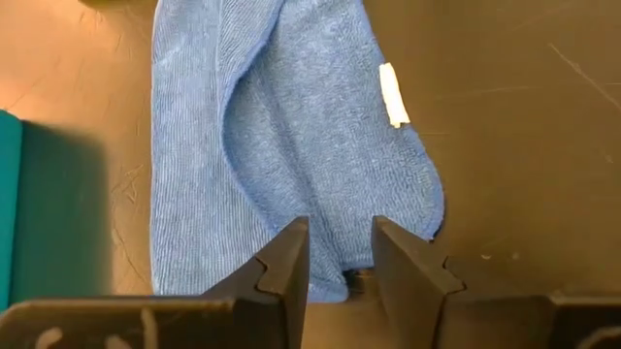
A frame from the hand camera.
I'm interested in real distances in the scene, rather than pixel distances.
Straight-line distance, pixel (390, 178) to pixel (587, 91): 8.8cm.
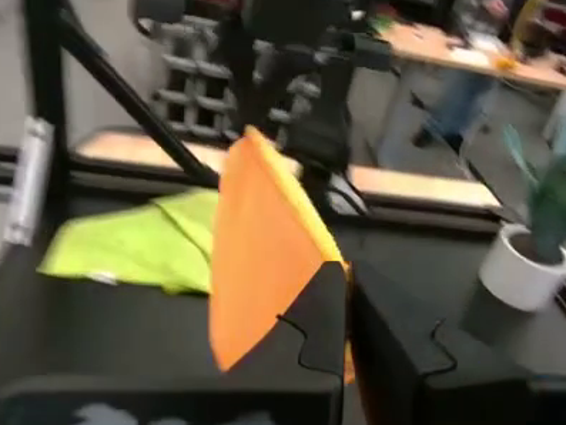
Straight-line distance, pixel (42, 170) to pixel (9, 29): 334.3cm.
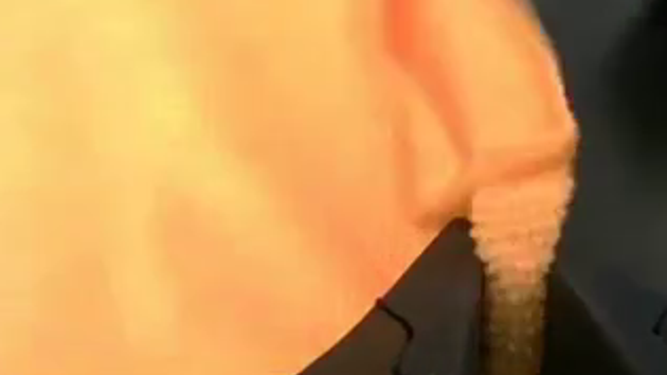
Straight-line distance, pixel (564, 32) to pixel (45, 134): 15.5cm.
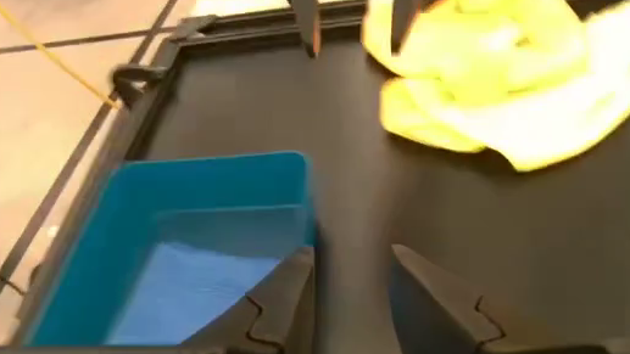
Straight-line distance, pixel (120, 31) to pixel (190, 327): 294.4cm.
